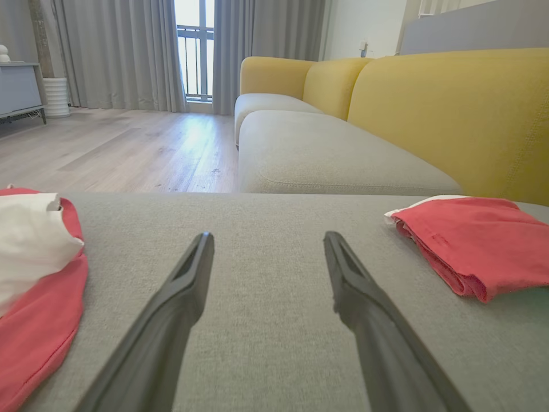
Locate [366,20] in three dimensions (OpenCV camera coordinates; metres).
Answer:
(0.699, -1.416, 2.166)

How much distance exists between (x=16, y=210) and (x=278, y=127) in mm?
923

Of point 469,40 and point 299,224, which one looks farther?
point 469,40

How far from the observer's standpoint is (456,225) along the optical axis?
0.942ft

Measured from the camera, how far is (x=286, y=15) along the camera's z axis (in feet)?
10.651

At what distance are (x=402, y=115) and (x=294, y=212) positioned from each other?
36.33 inches

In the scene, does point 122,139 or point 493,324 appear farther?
point 122,139

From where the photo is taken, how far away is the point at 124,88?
3354 millimetres

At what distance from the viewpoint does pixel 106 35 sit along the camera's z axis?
3.117m

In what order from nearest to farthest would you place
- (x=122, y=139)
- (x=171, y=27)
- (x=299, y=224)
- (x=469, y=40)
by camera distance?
(x=299, y=224), (x=469, y=40), (x=122, y=139), (x=171, y=27)

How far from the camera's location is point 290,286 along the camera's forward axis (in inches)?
9.70

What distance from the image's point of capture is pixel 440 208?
31.8 cm

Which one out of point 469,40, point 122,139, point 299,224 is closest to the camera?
point 299,224

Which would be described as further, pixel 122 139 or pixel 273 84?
pixel 273 84

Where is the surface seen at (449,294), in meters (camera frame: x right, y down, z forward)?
(0.161, 0.081, 0.253)

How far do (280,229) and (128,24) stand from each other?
3.837m

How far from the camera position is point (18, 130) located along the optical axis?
215.5 cm

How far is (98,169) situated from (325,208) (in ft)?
5.124

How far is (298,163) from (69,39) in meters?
3.794

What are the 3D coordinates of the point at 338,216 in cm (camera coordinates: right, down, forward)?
(8.7, 1.4, 38.1)

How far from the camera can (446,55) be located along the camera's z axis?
0.974 meters

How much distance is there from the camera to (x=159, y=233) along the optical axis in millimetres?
307

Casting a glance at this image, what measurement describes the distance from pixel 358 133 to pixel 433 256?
2.977 ft
